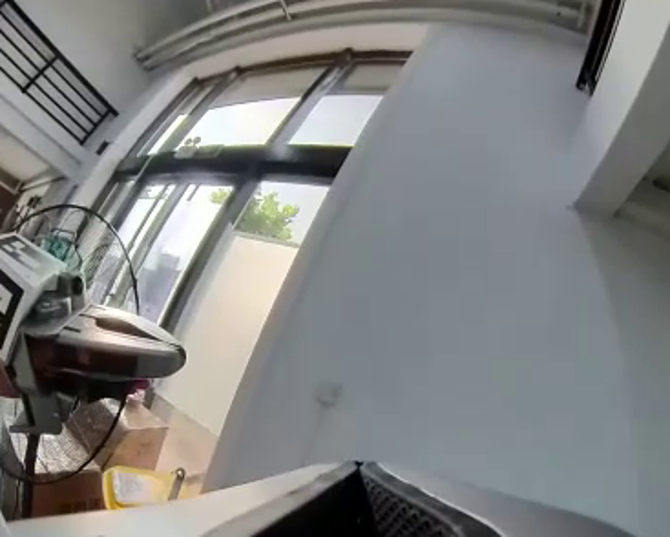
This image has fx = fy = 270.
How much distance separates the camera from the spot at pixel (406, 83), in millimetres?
1725 mm
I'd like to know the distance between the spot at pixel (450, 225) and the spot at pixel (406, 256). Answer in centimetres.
24.2 cm
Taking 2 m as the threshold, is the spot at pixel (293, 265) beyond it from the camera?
nope
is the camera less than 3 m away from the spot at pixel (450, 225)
yep
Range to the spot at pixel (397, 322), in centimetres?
100.0 cm
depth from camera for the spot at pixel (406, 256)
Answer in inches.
44.0 in
